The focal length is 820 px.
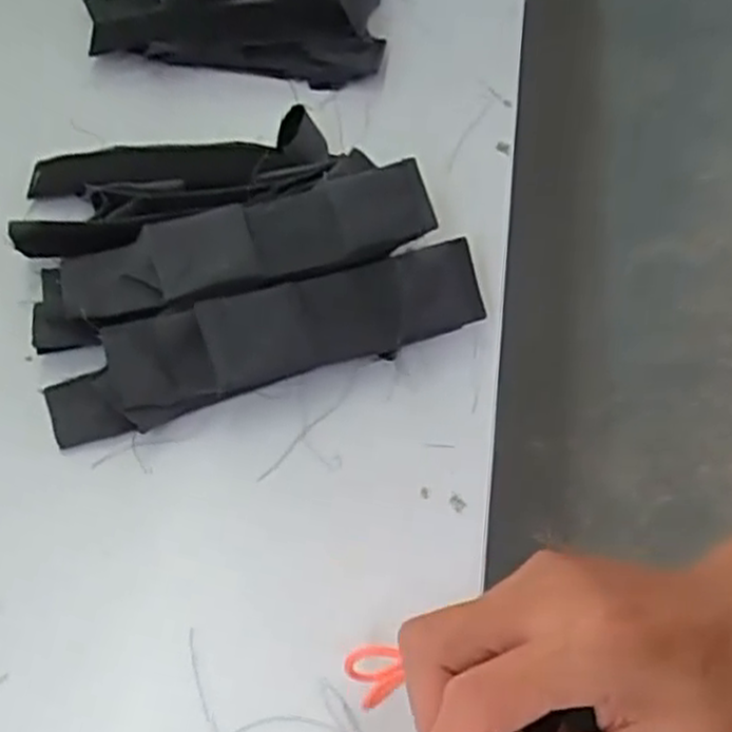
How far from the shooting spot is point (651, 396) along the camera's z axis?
4.780 ft

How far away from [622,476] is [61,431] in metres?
1.137

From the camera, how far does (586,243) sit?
4.795 feet

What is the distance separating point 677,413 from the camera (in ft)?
4.764

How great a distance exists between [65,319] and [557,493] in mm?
1054

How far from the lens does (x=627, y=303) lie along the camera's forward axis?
4.889ft

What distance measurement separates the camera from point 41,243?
0.482m

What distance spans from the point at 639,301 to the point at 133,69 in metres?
1.104

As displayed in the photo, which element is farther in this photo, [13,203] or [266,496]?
[13,203]

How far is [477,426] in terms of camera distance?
17.56 inches

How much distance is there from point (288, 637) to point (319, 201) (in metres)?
0.233

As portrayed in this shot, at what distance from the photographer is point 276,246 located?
1.467 ft

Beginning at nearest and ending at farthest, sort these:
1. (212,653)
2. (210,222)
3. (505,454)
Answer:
(212,653)
(210,222)
(505,454)

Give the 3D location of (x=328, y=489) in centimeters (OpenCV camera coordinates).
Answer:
(-1.9, 6.4, 41.7)

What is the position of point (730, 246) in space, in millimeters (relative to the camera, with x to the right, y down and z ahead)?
(670, -214, 1650)

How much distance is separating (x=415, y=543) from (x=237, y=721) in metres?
0.121

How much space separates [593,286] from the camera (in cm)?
146.7

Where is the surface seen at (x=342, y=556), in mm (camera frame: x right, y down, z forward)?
(-12, 93, 392)

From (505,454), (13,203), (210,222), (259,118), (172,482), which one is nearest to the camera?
(172,482)

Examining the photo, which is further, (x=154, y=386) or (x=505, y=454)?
(x=505, y=454)

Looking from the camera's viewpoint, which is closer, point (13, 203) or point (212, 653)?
point (212, 653)

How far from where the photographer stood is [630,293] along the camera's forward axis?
4.972 ft

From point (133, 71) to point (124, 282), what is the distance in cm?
26.3
